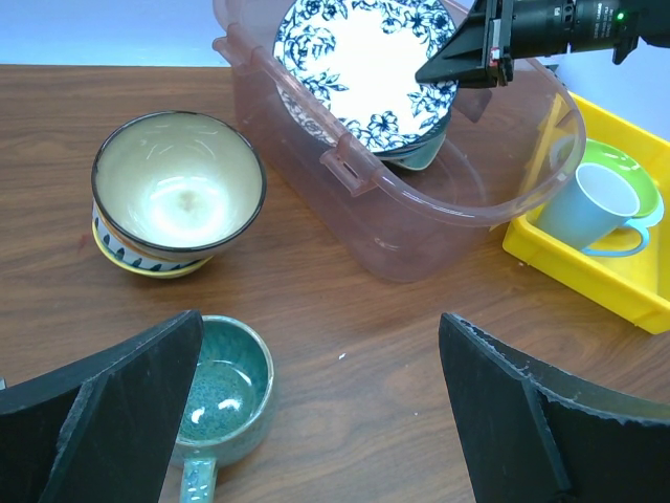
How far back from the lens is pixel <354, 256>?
about 18.3 in
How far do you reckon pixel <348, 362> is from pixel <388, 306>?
about 3.2 in
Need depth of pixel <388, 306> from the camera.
about 17.6 in
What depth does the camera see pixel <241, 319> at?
about 15.8 in
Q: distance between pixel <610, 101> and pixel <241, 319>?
about 33.4 in
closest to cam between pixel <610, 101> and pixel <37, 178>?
pixel <37, 178>
